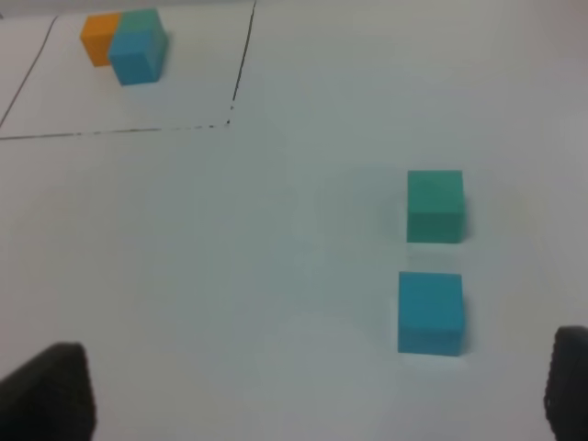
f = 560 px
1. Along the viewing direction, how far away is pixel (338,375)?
37.7cm.
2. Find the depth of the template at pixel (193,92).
Approximately 59.0cm.
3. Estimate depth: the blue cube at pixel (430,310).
Maybe 36.0cm.
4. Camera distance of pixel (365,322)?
It's 39.9cm away.
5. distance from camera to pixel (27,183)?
52.6cm from the camera.
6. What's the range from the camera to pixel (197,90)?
That's 59.1cm.
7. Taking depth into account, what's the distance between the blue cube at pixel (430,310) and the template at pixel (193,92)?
I get 35.8cm.
